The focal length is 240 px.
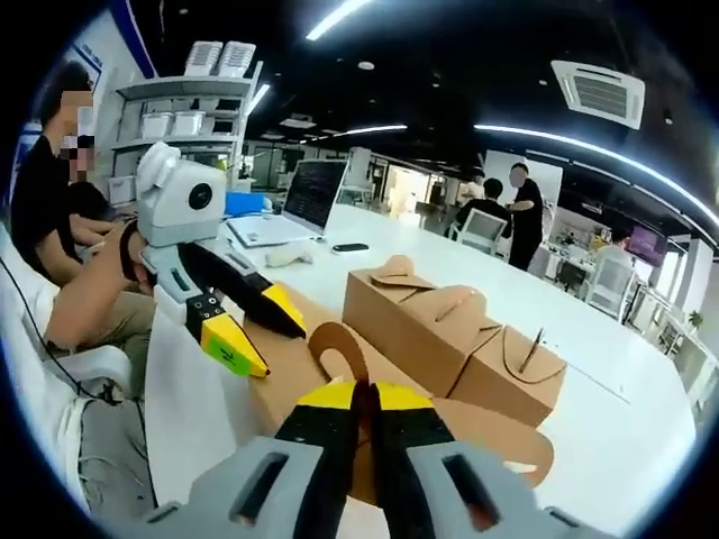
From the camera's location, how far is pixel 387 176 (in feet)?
17.526

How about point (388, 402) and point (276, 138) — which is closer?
point (388, 402)

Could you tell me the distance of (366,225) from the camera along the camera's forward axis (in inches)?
41.78

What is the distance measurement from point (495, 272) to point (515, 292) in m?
0.168

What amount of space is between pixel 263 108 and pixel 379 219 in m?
4.724

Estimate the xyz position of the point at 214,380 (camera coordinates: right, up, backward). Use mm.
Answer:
(-159, -115, -193)

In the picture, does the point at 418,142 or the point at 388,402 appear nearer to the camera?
the point at 388,402

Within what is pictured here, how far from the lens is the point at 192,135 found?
52.38 inches

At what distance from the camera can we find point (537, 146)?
3282 mm

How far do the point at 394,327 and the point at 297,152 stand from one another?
238.17 inches

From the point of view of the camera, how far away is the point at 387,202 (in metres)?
5.448

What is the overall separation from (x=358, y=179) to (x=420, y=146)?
1.694m

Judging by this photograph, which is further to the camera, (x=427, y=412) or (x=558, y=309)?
(x=558, y=309)

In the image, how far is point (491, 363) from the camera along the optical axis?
0.174 m

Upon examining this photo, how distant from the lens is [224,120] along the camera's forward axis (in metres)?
2.465

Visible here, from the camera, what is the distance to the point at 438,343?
208 millimetres

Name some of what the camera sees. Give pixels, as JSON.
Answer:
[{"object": "opened box", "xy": [472, 438]}]

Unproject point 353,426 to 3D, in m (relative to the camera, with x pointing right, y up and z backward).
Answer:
(-0.004, -0.056, -0.072)
